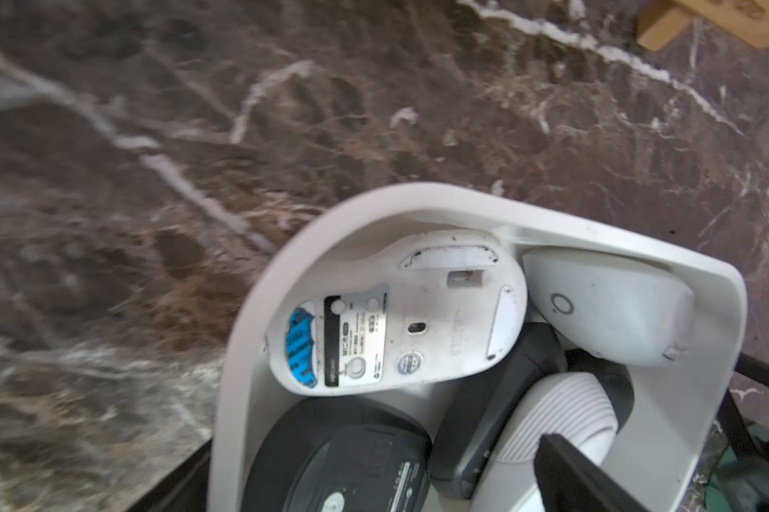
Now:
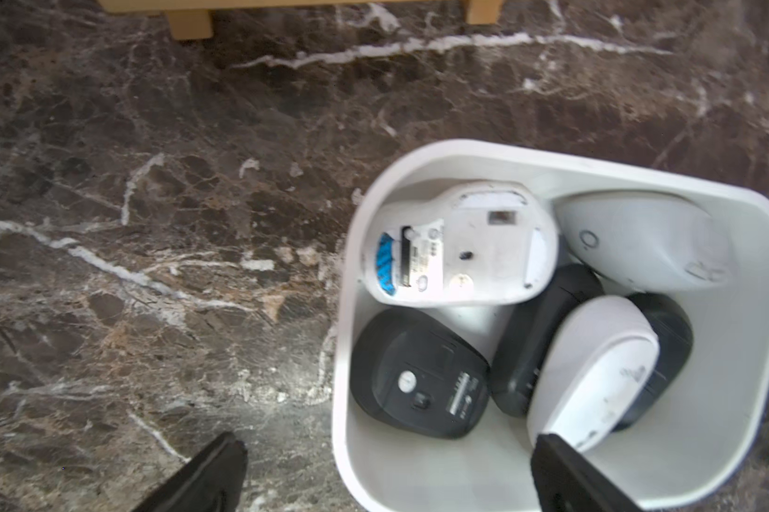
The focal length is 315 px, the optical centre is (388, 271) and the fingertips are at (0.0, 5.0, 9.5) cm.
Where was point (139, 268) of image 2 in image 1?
[238, 209]
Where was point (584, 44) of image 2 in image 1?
[699, 102]
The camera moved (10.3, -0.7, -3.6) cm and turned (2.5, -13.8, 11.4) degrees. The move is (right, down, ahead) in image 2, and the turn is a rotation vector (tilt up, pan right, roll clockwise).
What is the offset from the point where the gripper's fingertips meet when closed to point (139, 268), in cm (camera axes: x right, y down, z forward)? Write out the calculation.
Match in image 1: (238, 209)
Lens distortion: small
With the camera's turn undone = (238, 209) rotated by (-2.5, 13.8, -11.4) degrees = (316, 249)
Shift in x = 316 - 139 = 177 px
Pixels from centre = 316 - 388 = -72 px
Depth = (focal length * move right - pixels from centre * move ahead) / shift = (315 * 10.3 - (-72) * (-3.6)) / 177 = (3244.5 - 259.2) / 177 = 2985.3 / 177 = 16.9 cm
Right of the camera = (x - centre x) * depth / focal length = (139 - 388) * 16.9 / 315 = -13.4 cm
Down from the camera = (y - centre y) * depth / focal length = (268 - 271) * 16.9 / 315 = -0.2 cm
Offset = (right, down, depth) - fingertips = (-13.4, -0.2, 16.9) - (0.0, 5.0, 9.5) = (-13.4, -5.2, 7.4) cm
Between the fingers? no
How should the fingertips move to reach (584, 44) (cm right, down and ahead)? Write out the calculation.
Match in image 1: (699, 102)
Lens distortion: small
With the camera's turn undone = (699, 102) rotated by (-2.5, 13.8, -11.4) degrees = (826, -15)
Shift in x = 826 - 584 = 242 px
Pixels from centre = 826 - 388 = 438 px
Depth = (focal length * move right - pixels from centre * move ahead) / shift = (315 * 10.3 - 438 * (-3.6)) / 242 = (3244.5 - (-1576.8)) / 242 = 4821.3 / 242 = 19.9 cm
Right of the camera: about 12.4 cm
Down from the camera: about -13.5 cm
Offset = (right, down, depth) - fingertips = (12.4, -13.5, 19.9) - (0.0, 5.0, 9.5) = (12.4, -18.5, 10.4) cm
Between the fingers? no
